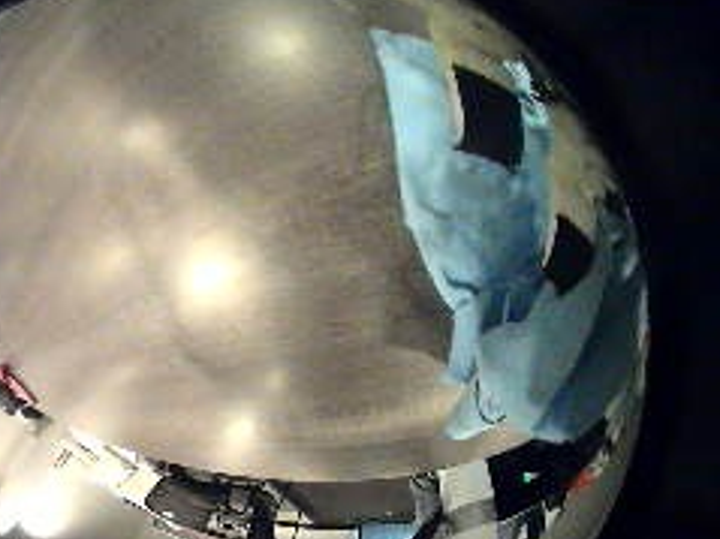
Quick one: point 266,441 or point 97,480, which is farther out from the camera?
Point 97,480 is further.
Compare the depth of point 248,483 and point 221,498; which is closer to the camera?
Point 221,498 sits closer.
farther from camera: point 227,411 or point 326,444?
Point 326,444 is deeper.
